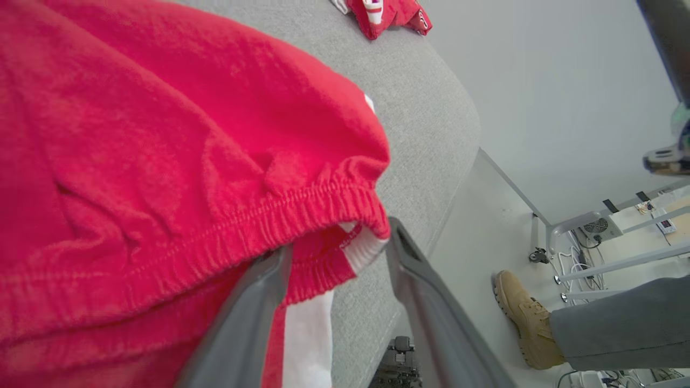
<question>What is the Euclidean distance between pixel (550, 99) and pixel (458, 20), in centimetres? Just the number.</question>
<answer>41.3</answer>
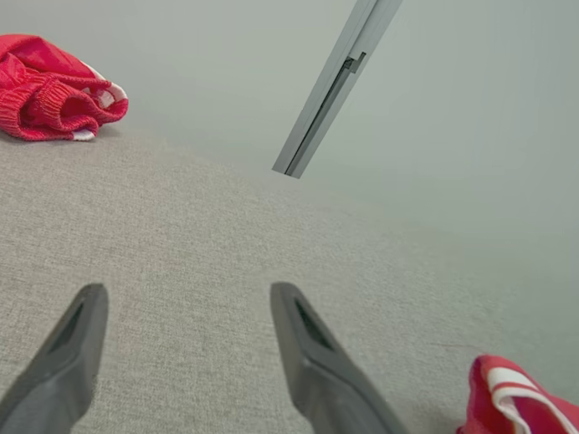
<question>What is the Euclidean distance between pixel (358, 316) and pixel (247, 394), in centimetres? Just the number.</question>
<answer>12.2</answer>
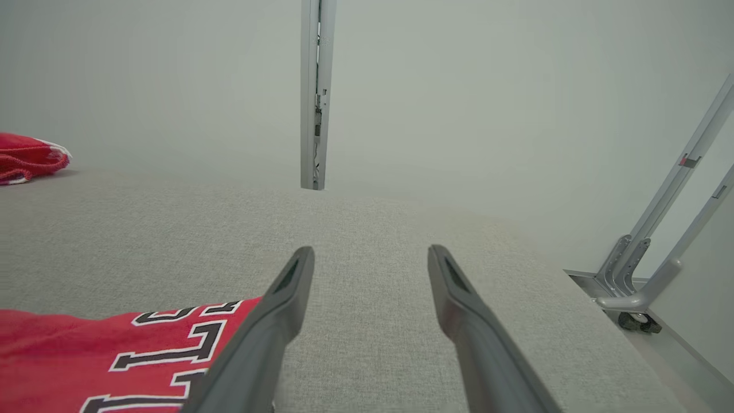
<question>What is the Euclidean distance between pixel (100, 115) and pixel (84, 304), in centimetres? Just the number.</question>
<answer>76.5</answer>
